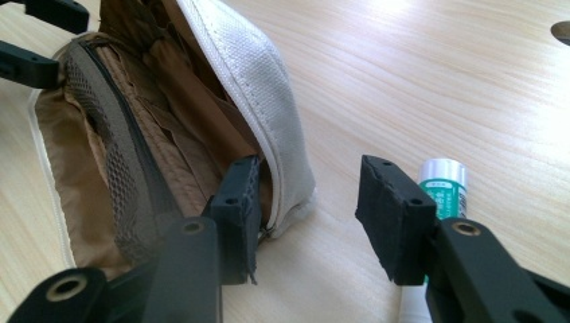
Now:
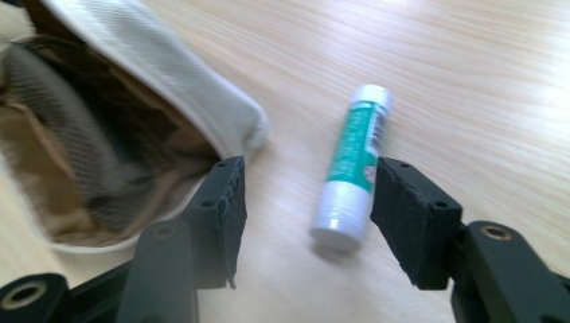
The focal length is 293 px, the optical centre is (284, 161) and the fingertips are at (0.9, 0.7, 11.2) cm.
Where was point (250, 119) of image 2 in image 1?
[308, 190]
